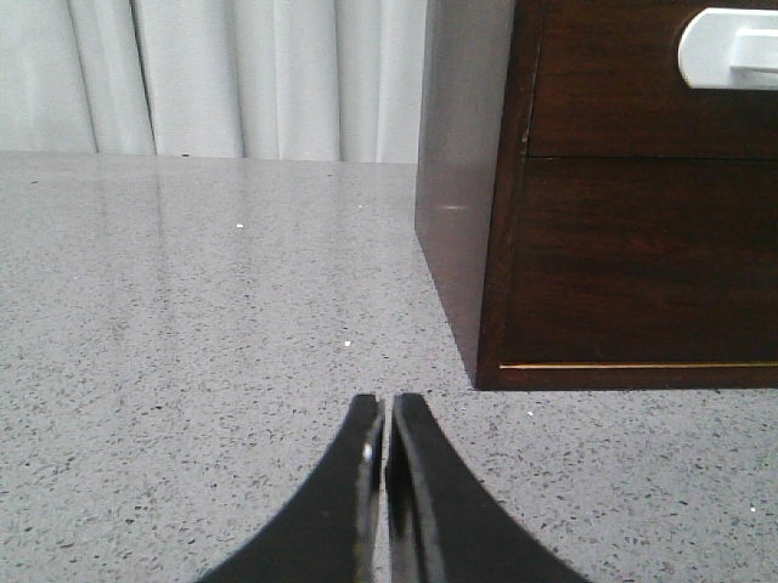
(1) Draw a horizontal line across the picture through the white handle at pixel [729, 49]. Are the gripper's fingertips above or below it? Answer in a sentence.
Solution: In the picture, the gripper's fingertips are below the white handle at pixel [729, 49].
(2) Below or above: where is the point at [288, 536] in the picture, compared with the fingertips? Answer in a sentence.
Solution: In the picture, the point at [288, 536] is below the fingertips.
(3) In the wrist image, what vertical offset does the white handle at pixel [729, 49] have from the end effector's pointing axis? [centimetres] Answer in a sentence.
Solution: Moving 6.9 cm up aligns it.
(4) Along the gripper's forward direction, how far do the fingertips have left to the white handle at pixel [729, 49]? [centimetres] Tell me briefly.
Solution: Close to 14.8 cm.
